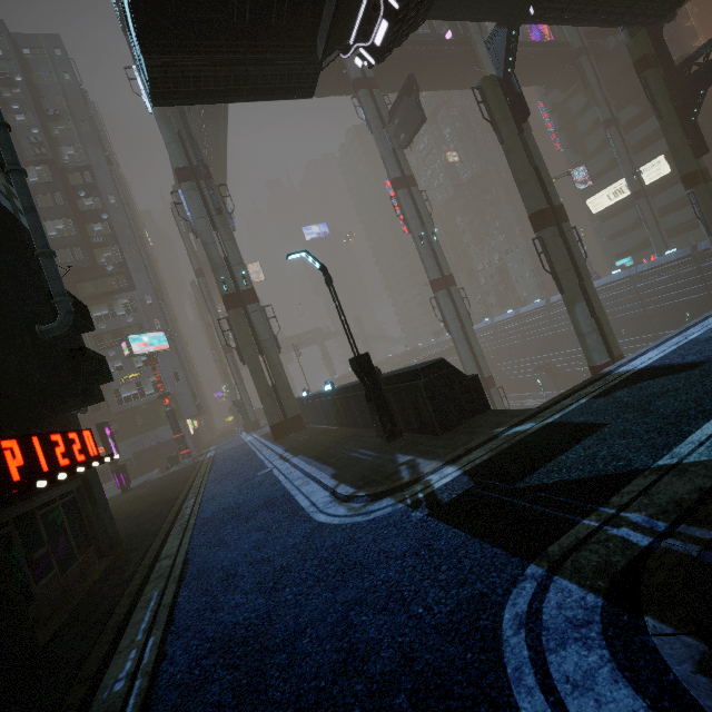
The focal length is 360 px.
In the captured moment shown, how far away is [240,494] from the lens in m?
12.1

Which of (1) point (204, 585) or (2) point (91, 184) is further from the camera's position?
(2) point (91, 184)

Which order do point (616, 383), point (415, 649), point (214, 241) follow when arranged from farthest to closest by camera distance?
point (214, 241) → point (616, 383) → point (415, 649)

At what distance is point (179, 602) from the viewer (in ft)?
19.8

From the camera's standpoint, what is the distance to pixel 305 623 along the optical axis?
4.27 meters

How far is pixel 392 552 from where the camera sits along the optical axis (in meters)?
5.09

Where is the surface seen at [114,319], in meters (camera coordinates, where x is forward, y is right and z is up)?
(37.84, -25.72, 3.84)

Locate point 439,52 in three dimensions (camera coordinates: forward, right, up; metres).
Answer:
(36.06, 8.51, 30.71)

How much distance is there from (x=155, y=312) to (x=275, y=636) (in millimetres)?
41799

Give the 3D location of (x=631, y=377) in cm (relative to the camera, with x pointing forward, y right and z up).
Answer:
(876, 677, -53)

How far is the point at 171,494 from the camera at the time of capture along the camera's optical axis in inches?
683

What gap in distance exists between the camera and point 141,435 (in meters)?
37.0

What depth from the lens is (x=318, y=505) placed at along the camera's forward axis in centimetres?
815

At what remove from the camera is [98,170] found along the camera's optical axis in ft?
130

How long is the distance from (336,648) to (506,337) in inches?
2507

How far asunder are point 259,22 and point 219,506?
15644mm

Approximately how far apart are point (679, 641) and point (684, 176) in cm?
3448

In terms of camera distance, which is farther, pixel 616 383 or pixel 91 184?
pixel 91 184

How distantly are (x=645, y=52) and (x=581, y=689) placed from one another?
38.2 metres

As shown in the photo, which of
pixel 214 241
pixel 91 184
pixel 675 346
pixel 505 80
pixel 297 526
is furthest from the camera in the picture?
pixel 91 184

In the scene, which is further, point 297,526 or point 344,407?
point 344,407

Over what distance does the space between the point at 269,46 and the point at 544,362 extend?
5604cm

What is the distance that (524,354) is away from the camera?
2340 inches
